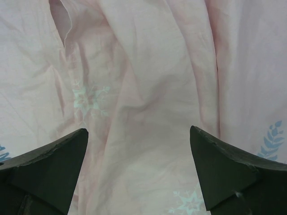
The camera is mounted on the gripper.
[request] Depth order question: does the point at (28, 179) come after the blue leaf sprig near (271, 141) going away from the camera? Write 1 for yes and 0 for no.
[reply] 0
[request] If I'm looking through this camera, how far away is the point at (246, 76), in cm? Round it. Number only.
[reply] 21
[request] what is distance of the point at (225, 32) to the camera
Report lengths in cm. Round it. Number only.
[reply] 19
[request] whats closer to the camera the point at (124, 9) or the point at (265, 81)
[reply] point at (124, 9)
